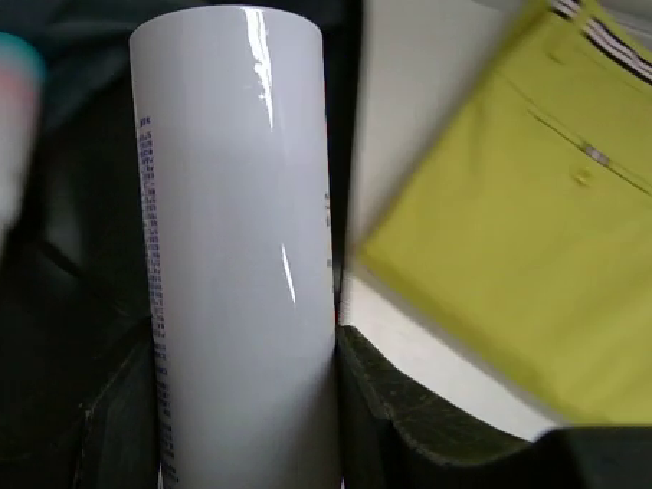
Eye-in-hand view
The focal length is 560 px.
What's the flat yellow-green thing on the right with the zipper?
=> It looks like a fabric bag or pouch with a zip pocket and striped trim.
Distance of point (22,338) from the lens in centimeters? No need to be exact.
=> About 26 centimetres
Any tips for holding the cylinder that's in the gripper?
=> Keep a firm, even grip on its sides without squeezing too hard, since the smooth surface could slip.
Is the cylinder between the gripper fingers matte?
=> No, it's glossy, with bright reflections showing on its surface.
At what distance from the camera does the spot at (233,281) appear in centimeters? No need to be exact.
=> About 11 centimetres
